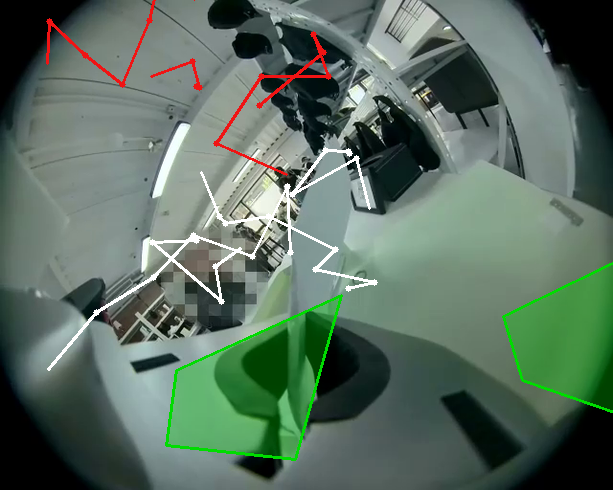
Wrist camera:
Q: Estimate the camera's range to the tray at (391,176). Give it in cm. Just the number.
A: 29.3
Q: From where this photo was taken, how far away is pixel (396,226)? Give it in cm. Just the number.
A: 25.1
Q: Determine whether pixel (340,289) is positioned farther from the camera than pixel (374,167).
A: no
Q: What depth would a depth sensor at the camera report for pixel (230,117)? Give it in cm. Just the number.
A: 198.0
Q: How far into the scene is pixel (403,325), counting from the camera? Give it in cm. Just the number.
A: 12.2
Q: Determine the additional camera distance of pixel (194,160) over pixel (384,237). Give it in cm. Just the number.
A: 189.9
